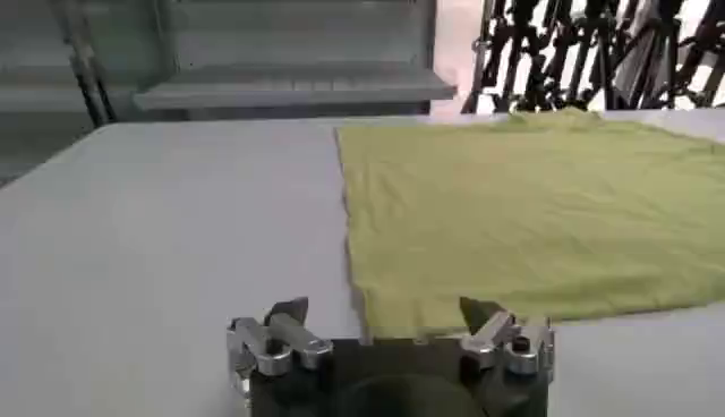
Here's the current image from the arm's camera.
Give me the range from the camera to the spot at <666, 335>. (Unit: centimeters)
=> 23.4 centimetres
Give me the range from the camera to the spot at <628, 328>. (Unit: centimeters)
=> 24.0 centimetres
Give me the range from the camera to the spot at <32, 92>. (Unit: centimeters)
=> 99.3 centimetres
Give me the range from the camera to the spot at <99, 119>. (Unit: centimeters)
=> 90.2 centimetres
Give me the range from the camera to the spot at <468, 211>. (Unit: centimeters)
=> 35.4 centimetres
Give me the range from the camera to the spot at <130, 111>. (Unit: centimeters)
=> 98.2 centimetres
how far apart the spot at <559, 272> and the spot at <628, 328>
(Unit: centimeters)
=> 5.4 centimetres
